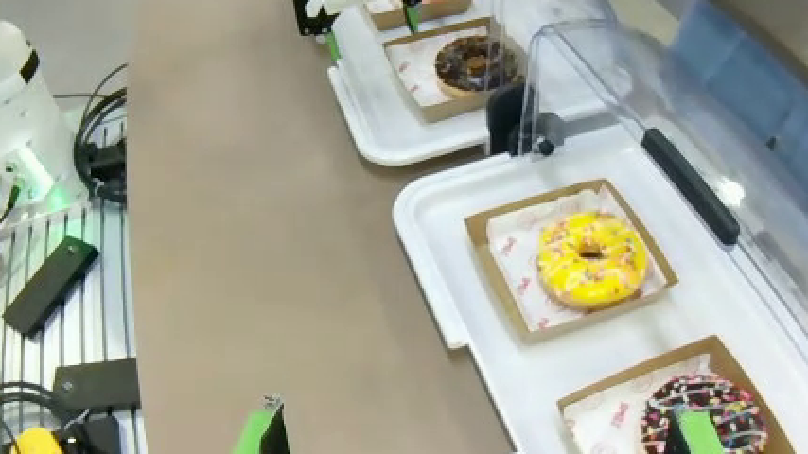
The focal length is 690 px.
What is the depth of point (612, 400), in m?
0.490
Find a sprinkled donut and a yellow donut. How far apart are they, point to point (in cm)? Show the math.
Sprinkled donut: pixel (708, 392), depth ≈ 45.7 cm
Yellow donut: pixel (591, 254), depth ≈ 56.0 cm
Difference across the image ≈ 11.7 cm
Depth difference = 56.0 − 45.7 = 10.3 cm
Total distance = √(difference across the image² + depth difference²) = √(11.7² + 10.3²) = 15.6 cm
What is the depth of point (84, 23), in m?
2.645
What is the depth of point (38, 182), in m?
0.860
